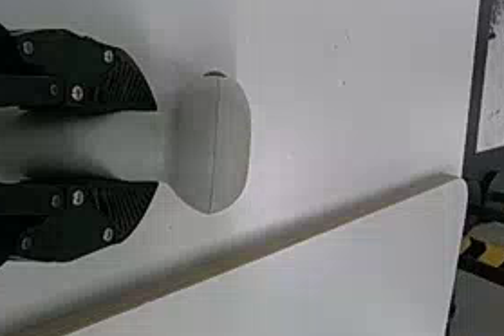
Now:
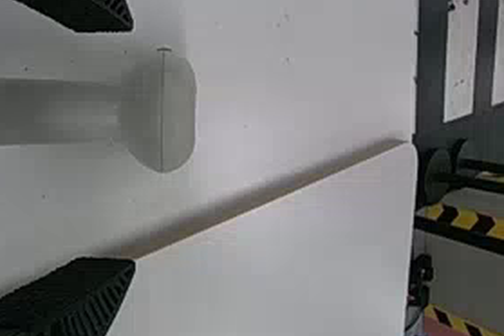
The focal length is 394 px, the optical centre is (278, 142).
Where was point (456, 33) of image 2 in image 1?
[495, 62]
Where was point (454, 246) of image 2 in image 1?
[479, 283]
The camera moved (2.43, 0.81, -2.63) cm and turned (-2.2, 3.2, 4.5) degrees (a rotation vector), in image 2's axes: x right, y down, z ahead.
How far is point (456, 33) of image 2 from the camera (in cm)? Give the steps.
In image 1: (495, 62)
Lens distortion: small
Corrected for the turn = (495, 62) rotated by (2.2, -3.2, -4.5) degrees = (462, 33)
Disparity in x = 462 - 456 = 6 px, too small to triangulate
Estimated depth ≈ 219.9 cm
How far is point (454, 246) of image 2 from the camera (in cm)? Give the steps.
In image 1: (479, 283)
Lens distortion: small
Corrected for the turn = (479, 283) rotated by (2.2, -3.2, -4.5) degrees = (459, 248)
Disparity in x = 459 - 454 = 5 px, too small to triangulate
Estimated depth ≈ 214.8 cm
